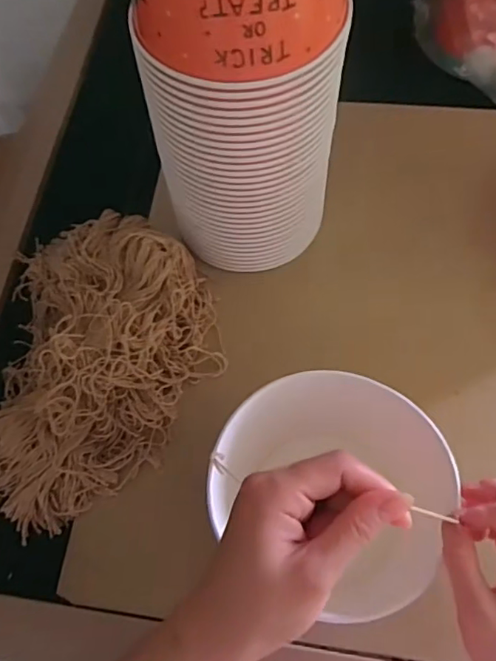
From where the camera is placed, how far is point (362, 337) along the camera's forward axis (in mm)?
917

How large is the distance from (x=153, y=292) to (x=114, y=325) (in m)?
0.05

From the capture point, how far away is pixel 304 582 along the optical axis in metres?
0.24

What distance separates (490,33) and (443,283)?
14.65 inches

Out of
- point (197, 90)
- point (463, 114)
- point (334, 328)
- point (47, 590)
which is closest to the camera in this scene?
point (197, 90)

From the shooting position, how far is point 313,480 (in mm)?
252

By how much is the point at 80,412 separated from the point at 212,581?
0.875 feet

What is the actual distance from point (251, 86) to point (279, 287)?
0.50 meters

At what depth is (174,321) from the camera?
0.55m

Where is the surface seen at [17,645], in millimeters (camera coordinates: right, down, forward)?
(-233, 316, 546)

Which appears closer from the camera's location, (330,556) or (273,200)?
(330,556)

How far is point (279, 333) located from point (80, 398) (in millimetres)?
453

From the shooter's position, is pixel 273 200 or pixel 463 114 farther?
pixel 463 114

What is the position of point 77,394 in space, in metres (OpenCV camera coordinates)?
(-0.150, 0.056, 0.481)

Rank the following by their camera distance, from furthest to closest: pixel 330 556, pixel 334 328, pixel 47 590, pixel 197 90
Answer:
pixel 334 328 → pixel 47 590 → pixel 197 90 → pixel 330 556

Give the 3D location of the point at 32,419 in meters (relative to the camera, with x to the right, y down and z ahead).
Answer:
(-0.195, 0.081, 0.494)

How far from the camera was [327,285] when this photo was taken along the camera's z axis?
2.937 feet

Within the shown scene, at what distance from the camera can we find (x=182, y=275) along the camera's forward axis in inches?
21.64

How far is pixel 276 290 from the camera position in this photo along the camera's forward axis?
2.874ft

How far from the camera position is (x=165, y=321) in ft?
1.77

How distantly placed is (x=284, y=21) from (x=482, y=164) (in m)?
0.56

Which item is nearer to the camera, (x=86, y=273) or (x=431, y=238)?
(x=86, y=273)

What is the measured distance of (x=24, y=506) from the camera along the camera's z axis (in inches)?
19.45
